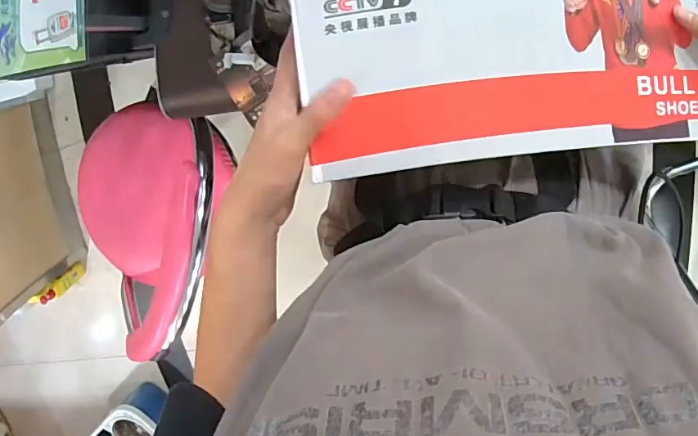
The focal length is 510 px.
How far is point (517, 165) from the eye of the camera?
38.4 cm

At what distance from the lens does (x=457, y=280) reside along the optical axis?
0.272m

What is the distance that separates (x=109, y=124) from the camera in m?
0.935

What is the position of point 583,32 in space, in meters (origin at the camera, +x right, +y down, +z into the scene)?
(0.157, -0.138, 0.314)

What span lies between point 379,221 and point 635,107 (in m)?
0.212

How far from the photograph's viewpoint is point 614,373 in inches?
7.88

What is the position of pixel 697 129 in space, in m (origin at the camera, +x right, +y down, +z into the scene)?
(0.266, -0.080, 0.323)

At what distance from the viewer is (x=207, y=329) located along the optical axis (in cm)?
36.2

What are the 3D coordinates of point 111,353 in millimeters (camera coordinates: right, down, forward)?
(-1182, 598, 2207)

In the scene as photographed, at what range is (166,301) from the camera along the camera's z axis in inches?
28.77

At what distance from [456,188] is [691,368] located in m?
0.217

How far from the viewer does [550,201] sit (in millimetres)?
364

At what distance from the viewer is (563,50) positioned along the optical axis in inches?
12.43

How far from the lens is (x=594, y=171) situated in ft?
1.322
